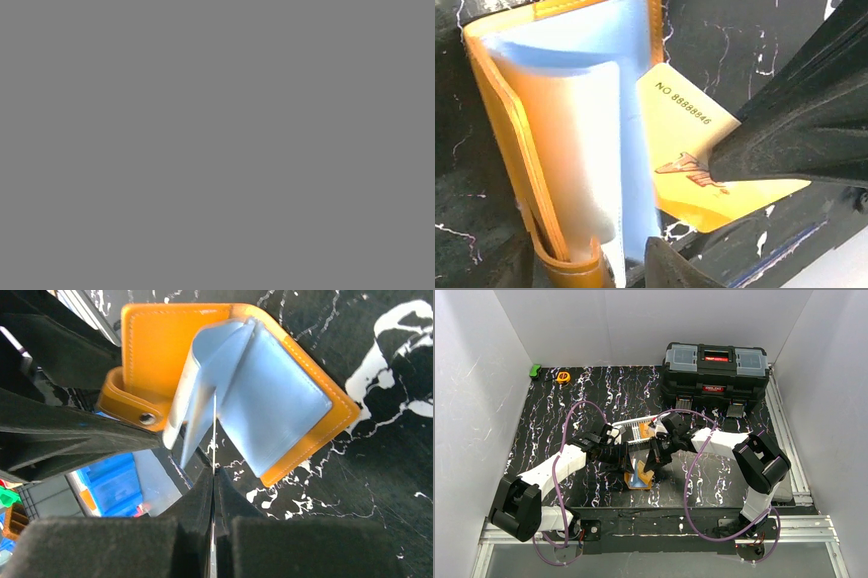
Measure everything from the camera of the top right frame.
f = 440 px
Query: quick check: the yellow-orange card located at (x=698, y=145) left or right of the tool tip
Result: Right.
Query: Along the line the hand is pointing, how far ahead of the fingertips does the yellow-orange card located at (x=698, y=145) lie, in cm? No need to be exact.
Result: 3 cm.
